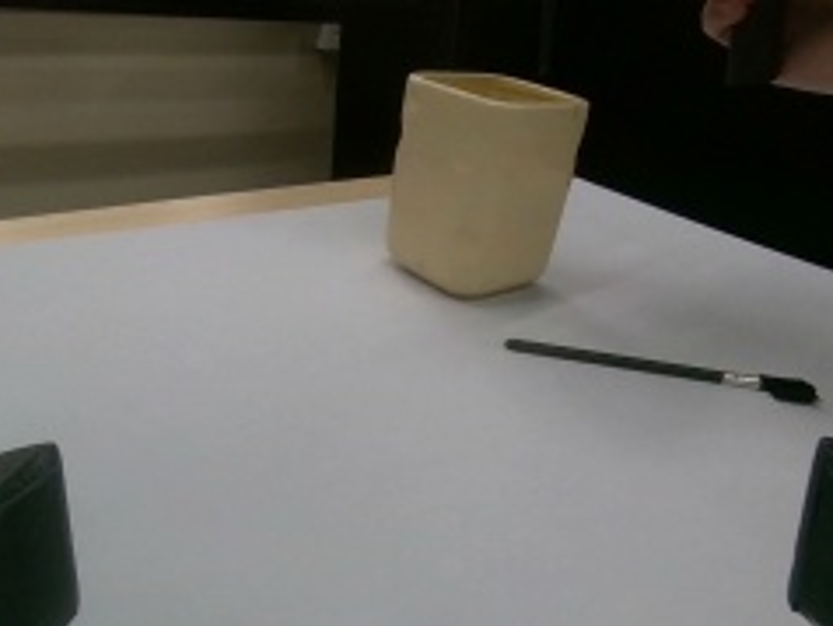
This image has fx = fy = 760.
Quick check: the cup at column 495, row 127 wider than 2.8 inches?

yes

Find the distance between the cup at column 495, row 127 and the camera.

around 38.3 centimeters

